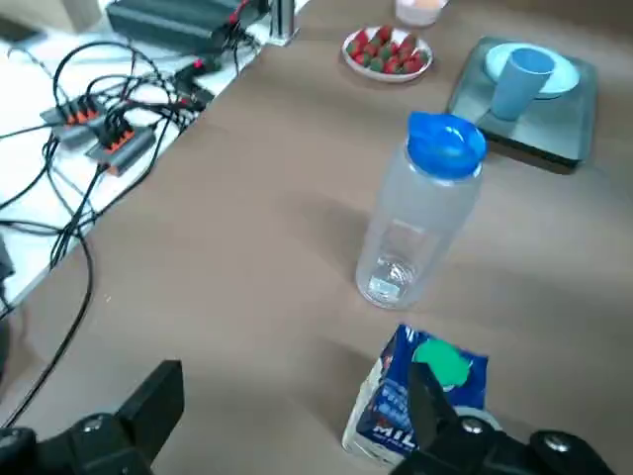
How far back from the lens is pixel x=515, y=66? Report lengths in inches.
24.6in
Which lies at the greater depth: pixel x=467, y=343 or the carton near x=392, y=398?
pixel x=467, y=343
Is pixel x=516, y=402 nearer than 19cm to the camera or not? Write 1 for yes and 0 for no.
0
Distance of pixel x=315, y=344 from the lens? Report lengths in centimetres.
45.3cm
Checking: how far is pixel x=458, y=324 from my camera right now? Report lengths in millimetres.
477mm
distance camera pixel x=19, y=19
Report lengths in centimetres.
84.5cm
